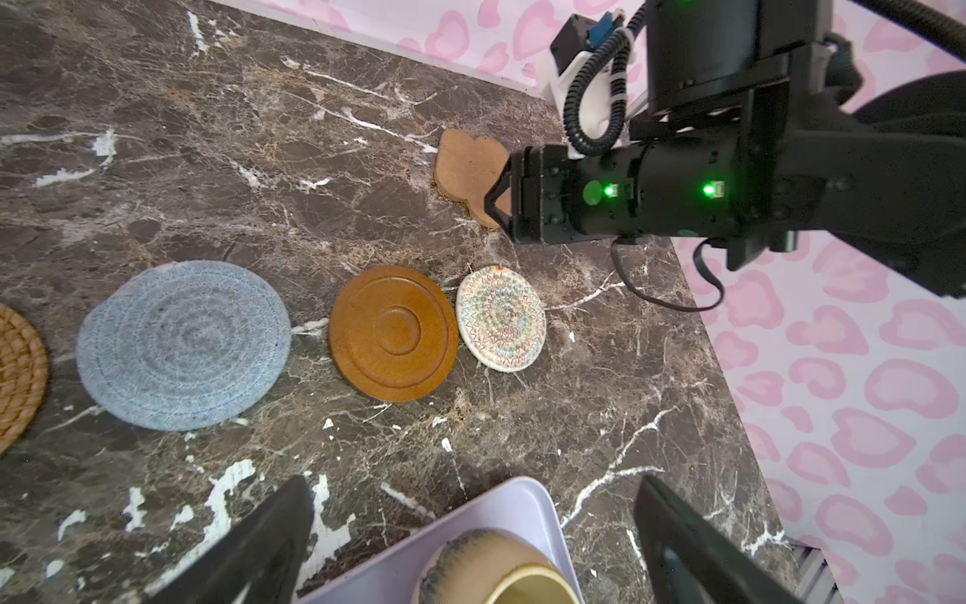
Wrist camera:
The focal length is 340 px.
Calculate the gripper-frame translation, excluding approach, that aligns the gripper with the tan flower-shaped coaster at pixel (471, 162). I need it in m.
0.01 m to the right and 0.05 m up, then it's aligned.

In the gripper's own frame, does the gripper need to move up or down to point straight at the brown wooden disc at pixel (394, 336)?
To aim directly at the brown wooden disc at pixel (394, 336), the end effector must shift, in its own frame, down.

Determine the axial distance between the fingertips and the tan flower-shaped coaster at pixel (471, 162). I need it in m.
About 0.35 m, forward only.

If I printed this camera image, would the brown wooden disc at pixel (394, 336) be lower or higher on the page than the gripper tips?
The brown wooden disc at pixel (394, 336) is higher in the camera image.

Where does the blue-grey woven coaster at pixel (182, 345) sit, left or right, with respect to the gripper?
Easy: left.

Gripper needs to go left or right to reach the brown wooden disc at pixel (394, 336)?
Easy: left.

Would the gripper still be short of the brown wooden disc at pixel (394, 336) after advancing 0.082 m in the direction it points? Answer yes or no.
Yes.

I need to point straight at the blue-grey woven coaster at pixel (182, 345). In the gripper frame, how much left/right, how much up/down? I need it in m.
Aligning the claw with the blue-grey woven coaster at pixel (182, 345) in the gripper's own frame takes 0.18 m to the left and 0.03 m down.

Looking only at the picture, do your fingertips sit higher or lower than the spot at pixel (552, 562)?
In the picture, the fingertips appear higher than the spot at pixel (552, 562).

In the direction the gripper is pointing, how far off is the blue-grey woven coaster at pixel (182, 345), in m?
Something like 0.12 m.

